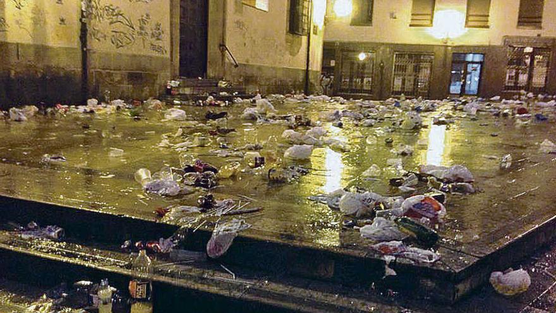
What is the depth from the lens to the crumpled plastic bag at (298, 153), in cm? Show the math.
Edge pixels: (284, 152), (312, 151)
Real span across the line of sight ≈ 28.3 cm
Apparent span = √((312 - 284)² + (152 - 151)²) = 28 px
Focal length ≈ 470 px
Distance = focal length × real span / apparent span = 470 × 28.3 / 28 = 475.0 cm
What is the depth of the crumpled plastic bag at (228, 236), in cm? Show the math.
Edge pixels: (242, 218), (207, 255)
Real span across the line of sight ≈ 26.5 cm
Apparent span = √((242 - 207)² + (255 - 218)²) = 51 px
Distance = focal length × real span / apparent span = 470 × 26.5 / 51 = 244.2 cm
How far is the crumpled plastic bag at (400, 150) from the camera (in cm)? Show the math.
Edge pixels: (391, 149), (413, 151)
Real span across the line of sight ≈ 25.8 cm
Apparent span = √((413 - 391)² + (151 - 149)²) = 22 px
Distance = focal length × real span / apparent span = 470 × 25.8 / 22 = 551.2 cm
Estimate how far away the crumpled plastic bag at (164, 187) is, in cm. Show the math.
Edge pixels: (143, 186), (181, 189)
Real span across the line of sight ≈ 26.1 cm
Apparent span = √((181 - 143)² + (189 - 186)²) = 38 px
Distance = focal length × real span / apparent span = 470 × 26.1 / 38 = 322.8 cm
